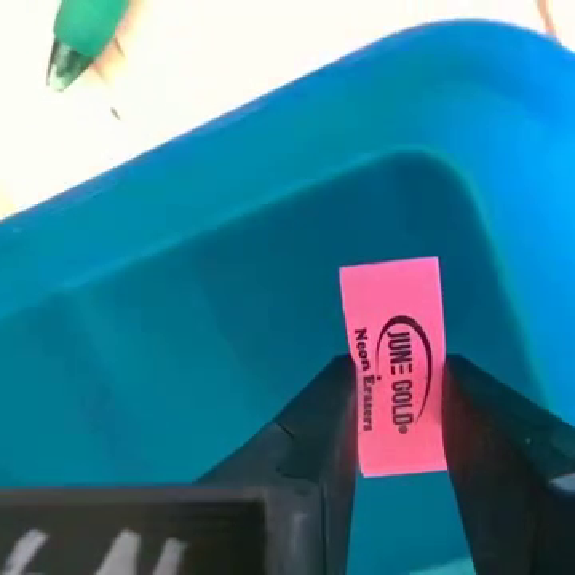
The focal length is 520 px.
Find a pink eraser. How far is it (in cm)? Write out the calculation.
Location: (393, 305)
Endpoints: (357, 371), (443, 363)
Size in the image = √((443 − 357)² + (371 − 363)²) = 86 px
Real size ≈ 1.6 cm
Distance = focal length × real size ÷ size in the image = 520 × 1.6 ÷ 86 = 9.7 cm
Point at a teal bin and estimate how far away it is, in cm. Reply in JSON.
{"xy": [83, 348], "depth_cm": 13.5}
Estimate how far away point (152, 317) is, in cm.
13.0
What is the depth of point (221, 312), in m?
0.13
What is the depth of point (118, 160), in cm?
12.2
